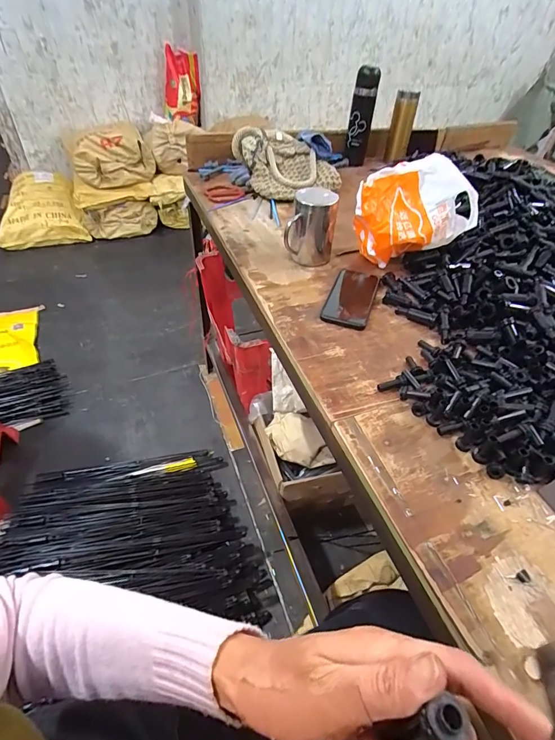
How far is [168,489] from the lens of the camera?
111.7cm

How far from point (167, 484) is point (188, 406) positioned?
1.147ft

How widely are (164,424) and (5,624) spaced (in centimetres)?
110.5

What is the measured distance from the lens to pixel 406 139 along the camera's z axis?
1.087 metres

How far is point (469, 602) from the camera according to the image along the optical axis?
1.131ft

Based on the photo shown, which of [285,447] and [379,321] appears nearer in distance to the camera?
[379,321]

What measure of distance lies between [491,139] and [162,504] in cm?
151.4

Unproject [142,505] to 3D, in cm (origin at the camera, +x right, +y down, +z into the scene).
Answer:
(-36.4, 36.4, 104.5)

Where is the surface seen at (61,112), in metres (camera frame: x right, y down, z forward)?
(-1.121, -1.334, 2.014)

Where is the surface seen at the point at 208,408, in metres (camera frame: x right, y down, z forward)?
(-0.252, 0.139, 1.423)

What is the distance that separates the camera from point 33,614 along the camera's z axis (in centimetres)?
30.1

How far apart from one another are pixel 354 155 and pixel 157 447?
1.079 meters

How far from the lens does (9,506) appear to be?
3.566 feet

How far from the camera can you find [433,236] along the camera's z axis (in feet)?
2.189

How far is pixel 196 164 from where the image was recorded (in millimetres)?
1069

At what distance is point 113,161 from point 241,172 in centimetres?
130.0

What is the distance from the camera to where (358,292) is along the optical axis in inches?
30.07

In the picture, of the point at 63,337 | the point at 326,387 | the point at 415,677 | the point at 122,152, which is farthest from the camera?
the point at 122,152

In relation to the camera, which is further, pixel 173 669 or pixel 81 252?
pixel 81 252

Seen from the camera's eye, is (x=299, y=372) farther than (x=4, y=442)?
No

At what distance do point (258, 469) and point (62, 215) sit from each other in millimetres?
1726

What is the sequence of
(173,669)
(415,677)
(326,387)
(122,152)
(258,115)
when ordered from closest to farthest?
(415,677)
(173,669)
(326,387)
(122,152)
(258,115)

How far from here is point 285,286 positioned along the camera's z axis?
0.681 metres
